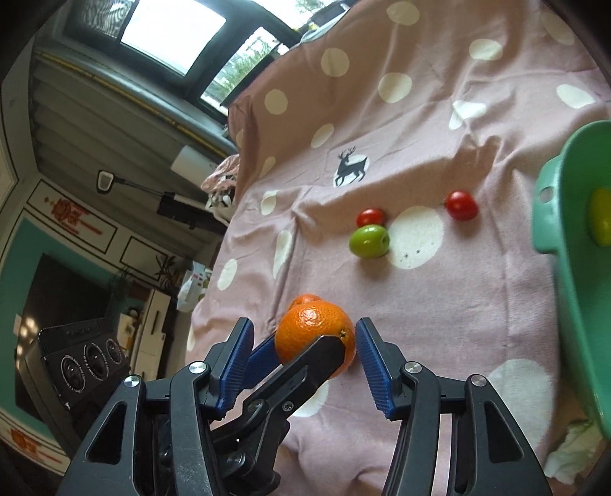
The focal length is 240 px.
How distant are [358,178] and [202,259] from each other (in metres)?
1.99

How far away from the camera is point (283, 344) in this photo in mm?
118

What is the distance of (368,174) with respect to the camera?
300 millimetres

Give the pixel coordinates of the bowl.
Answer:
(565, 237)

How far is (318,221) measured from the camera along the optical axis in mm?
311

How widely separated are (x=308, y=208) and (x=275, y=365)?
8.85 inches

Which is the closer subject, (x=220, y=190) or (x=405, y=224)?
(x=405, y=224)

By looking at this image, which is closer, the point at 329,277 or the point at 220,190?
the point at 329,277

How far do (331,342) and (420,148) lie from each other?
265mm

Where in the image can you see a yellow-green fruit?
(600,218)

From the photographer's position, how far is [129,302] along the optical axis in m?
1.75

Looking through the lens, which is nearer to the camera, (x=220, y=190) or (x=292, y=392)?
(x=292, y=392)

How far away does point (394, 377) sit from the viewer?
0.07m

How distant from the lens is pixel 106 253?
171.5cm

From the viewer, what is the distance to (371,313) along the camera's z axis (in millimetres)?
215

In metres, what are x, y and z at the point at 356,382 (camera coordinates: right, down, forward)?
(0.047, 0.109, 0.189)

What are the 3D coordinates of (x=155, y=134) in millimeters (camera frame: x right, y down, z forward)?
(-835, -710, 981)

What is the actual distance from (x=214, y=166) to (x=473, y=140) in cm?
118.3

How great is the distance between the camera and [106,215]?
1738 mm
